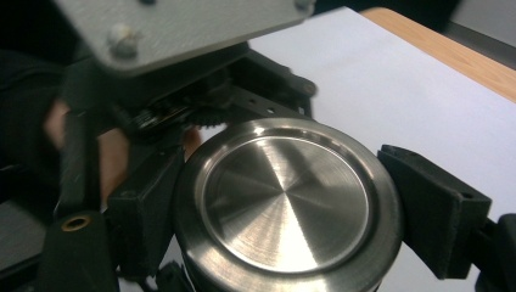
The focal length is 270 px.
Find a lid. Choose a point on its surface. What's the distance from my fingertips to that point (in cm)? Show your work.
Where the fingertips would meet: pixel (278, 161), depth ≈ 11.2 cm
Lid: pixel (285, 200), depth ≈ 7.6 cm
Ahead = object depth − fingertip depth = 7.6 − 11.2 = -3.6 cm
Right of the fingertips ≈ -0.1 cm
Down from the fingertips ≈ 0.9 cm
Distance = √(ahead² + right² + down²) = √((-3.6)² + (-0.1)² + 0.9²) = 3.7 cm
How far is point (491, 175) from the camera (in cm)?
27.1
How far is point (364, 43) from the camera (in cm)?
44.2
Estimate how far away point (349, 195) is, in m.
0.08
